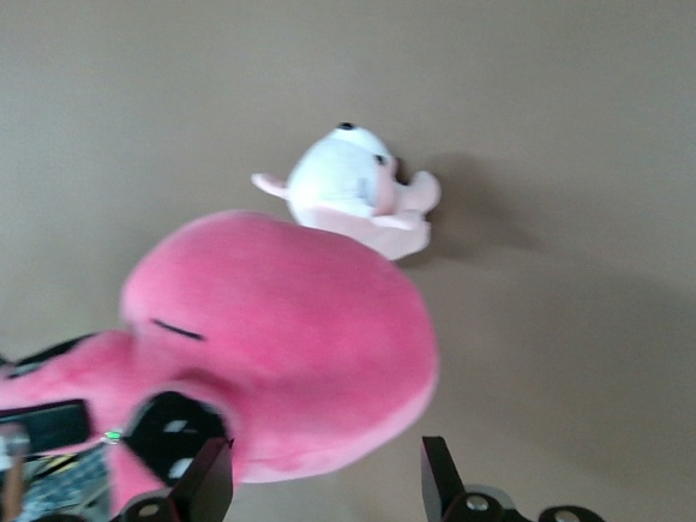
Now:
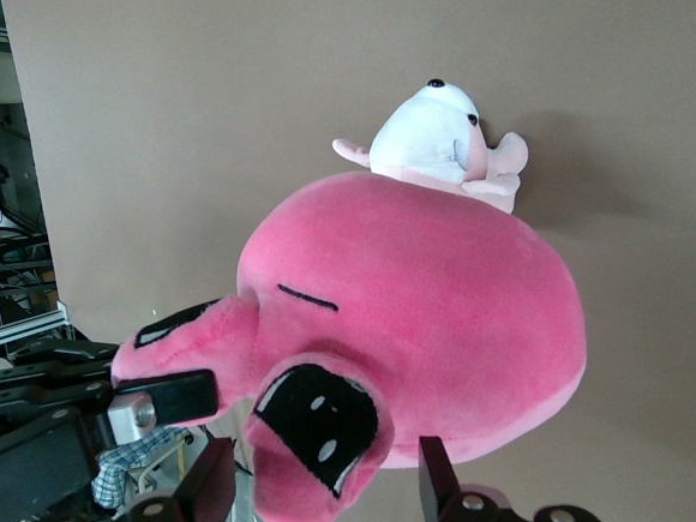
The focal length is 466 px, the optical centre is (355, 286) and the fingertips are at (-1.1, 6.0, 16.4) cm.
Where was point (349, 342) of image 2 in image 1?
[213, 369]
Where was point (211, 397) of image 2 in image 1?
[84, 425]
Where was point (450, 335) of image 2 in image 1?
[303, 359]
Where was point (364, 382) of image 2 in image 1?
[218, 405]
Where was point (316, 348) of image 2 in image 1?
[182, 376]
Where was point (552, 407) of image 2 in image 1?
[404, 418]
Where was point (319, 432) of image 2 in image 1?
[173, 452]
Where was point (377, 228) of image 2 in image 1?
[244, 265]
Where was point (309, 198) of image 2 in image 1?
[186, 237]
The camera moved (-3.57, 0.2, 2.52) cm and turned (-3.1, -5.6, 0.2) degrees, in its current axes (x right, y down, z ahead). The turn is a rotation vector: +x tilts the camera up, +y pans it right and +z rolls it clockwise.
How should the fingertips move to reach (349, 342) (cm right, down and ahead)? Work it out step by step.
Match in image 1: (213, 369)
Lens distortion: small
With the camera's turn undone = (213, 369) rotated by (3.1, 5.6, -0.2) degrees = (263, 342)
Shift in x = 263 - 349 = -86 px
Pixels from centre = 263 - 355 = -92 px
Depth = (focal length * move right - pixels from centre * move ahead) / shift = (466 * (-3.57) - (-92) * 2.52) / (-86) = (-1663.62 - (-231.84)) / (-86) = -1431.78 / (-86) = 16.6 cm
Right of the camera = (x - centre x) * depth / focal length = (349 - 355) * 16.6 / 466 = -0.2 cm
Down from the camera = (y - centre y) * depth / focal length = (342 - 286) * 16.6 / 466 = 2.0 cm
Offset = (right, down, depth) - fingertips = (-0.2, 2.0, 16.6) - (-1.1, 6.0, 16.4) = (0.9, -4.0, 0.2) cm
Between the fingers? no
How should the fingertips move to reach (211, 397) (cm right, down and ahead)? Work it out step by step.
Match in image 1: (84, 425)
Lens distortion: small
With the camera's turn undone = (84, 425) rotated by (3.1, 5.6, -0.2) degrees = (146, 393)
Shift in x = 146 - 211 = -65 px
Pixels from centre = 146 - 355 = -209 px
Depth = (focal length * move right - pixels from centre * move ahead) / shift = (466 * (-3.57) - (-209) * 2.52) / (-65) = (-1663.62 - (-526.68)) / (-65) = -1136.94 / (-65) = 17.5 cm
Right of the camera = (x - centre x) * depth / focal length = (211 - 355) * 17.5 / 466 = -5.4 cm
Down from the camera = (y - centre y) * depth / focal length = (397 - 286) * 17.5 / 466 = 4.2 cm
Offset = (right, down, depth) - fingertips = (-5.4, 4.2, 17.5) - (-1.1, 6.0, 16.4) = (-4.3, -1.8, 1.1) cm
Between the fingers? maybe
